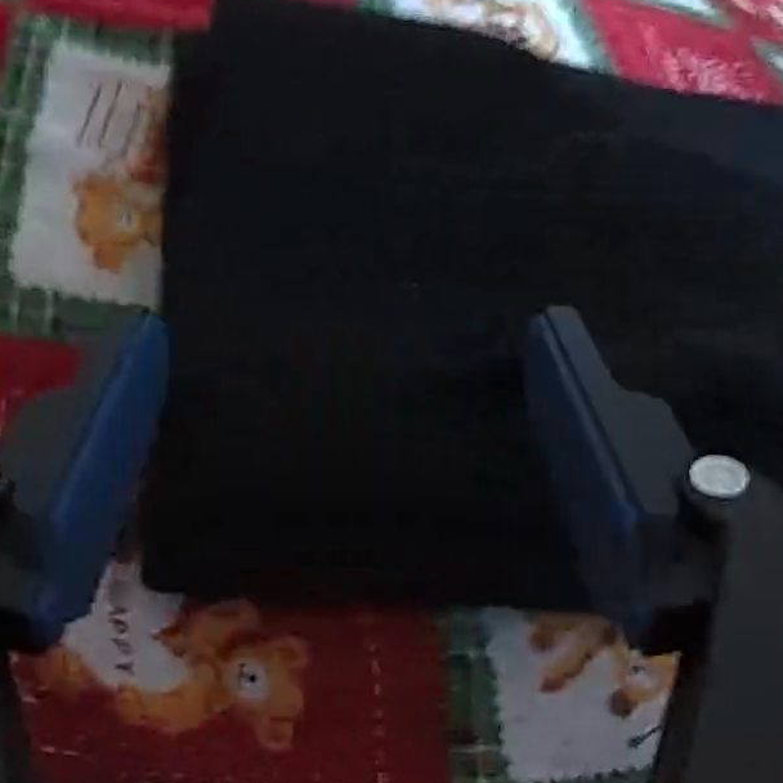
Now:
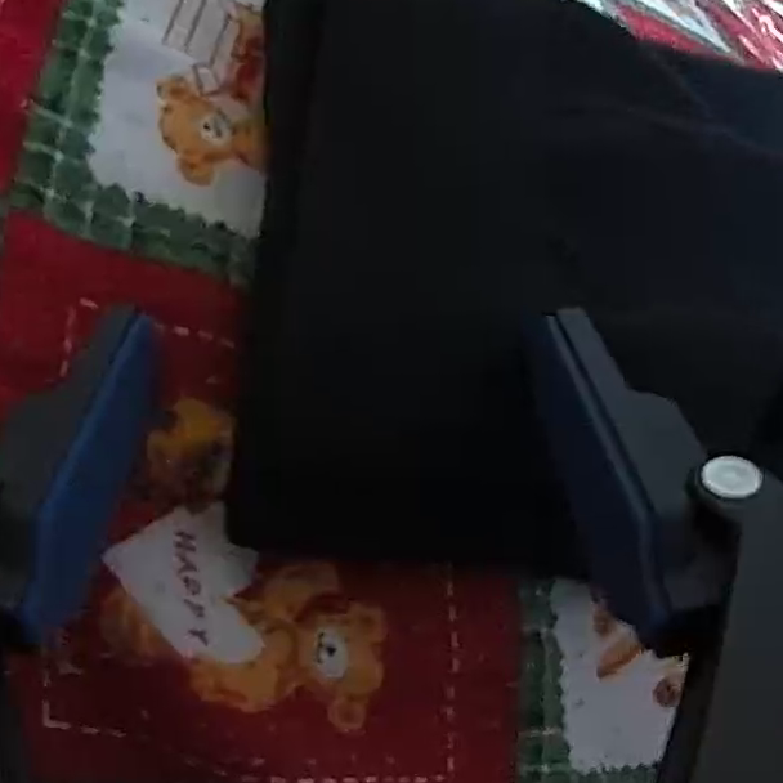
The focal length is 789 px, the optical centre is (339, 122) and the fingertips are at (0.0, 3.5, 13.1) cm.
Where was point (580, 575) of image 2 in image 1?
[531, 590]
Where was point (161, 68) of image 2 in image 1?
[76, 167]
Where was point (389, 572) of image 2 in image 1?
[308, 608]
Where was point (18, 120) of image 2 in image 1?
out of view
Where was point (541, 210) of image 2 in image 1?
[441, 262]
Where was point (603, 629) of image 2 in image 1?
[542, 646]
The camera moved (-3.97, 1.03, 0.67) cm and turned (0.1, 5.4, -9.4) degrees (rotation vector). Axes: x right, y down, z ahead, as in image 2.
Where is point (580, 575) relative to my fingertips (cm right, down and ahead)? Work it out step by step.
Match in image 1: (531, 590)
Lens distortion: too large to triangulate
Depth by eye: about 12.5 cm
Right of the camera: about 4.5 cm
Down from the camera: about 8.4 cm
Offset = (right, down, depth) - fingertips = (4.5, 8.4, 12.5) - (0.0, 3.5, 13.1) = (4.5, 4.9, -0.6) cm
Between the fingers? no
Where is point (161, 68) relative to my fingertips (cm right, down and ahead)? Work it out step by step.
Match in image 1: (76, 167)
Lens distortion: small
Corrected for the turn = (76, 167) rotated by (-0.1, -5.4, 9.4) degrees = (-13, 119)
Disparity in x = -13 - 161 = -174 px
Pixels from centre = -13 - 339 = -352 px
Depth = (focal length * move right - pixels from centre * move ahead) / disparity = (789 * (-3.97) - (-352) * 0.67) / (-174) = (-3132.33 - (-235.84)) / (-174) = -2896.49 / (-174) = 16.6 cm
Right of the camera = (x - centre x) * depth / focal length = (161 - 339) * 16.6 / 789 = -3.7 cm
Down from the camera = (y - centre y) * depth / focal length = (68 - 122) * 16.6 / 789 = -1.1 cm
Offset = (right, down, depth) - fingertips = (-3.7, -1.1, 16.6) - (0.0, 3.5, 13.1) = (-3.7, -4.6, 3.5) cm
Between the fingers? no
